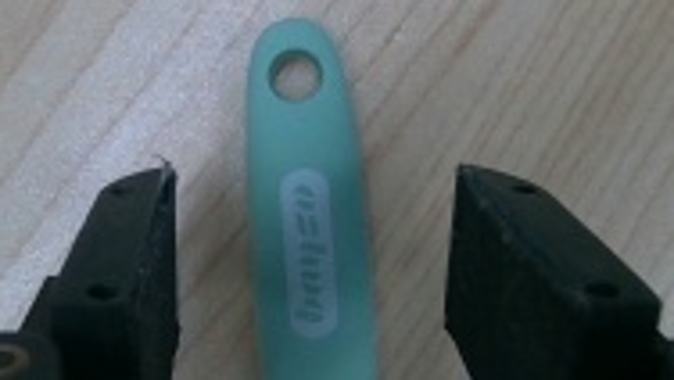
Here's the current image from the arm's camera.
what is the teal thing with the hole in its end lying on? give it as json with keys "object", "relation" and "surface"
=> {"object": "teal handle-like item", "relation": "on", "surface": "light wood-grain surface"}
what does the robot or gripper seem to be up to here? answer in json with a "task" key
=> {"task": "lining up the open gripper around the teal item, probably to grasp it"}
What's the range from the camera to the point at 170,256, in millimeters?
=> around 103 mm
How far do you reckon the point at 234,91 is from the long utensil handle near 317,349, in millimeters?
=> around 40 mm
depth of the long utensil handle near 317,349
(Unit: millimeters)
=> around 111 mm
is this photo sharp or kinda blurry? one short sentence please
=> it's a bit blurry and low-res, with soft edges.
